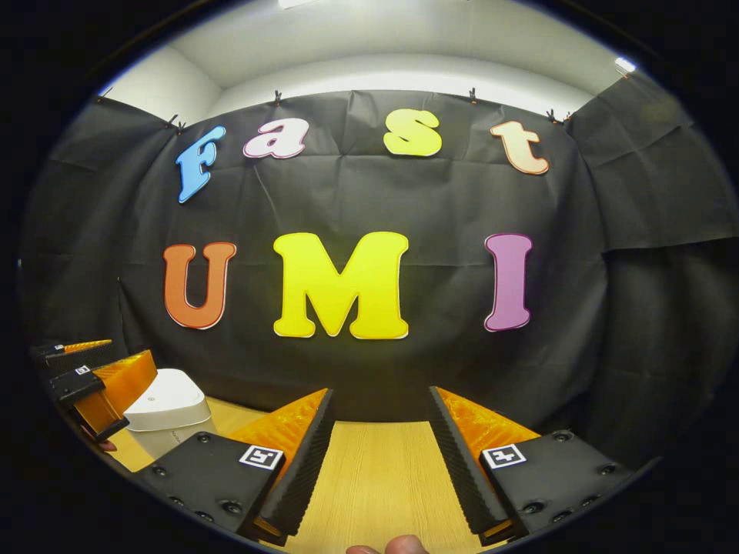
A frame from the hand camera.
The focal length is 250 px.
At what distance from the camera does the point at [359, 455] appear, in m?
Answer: 0.496 m
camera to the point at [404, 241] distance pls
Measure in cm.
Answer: 64.1 cm
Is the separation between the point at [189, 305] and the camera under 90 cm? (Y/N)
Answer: Y
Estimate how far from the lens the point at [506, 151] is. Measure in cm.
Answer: 68.8 cm
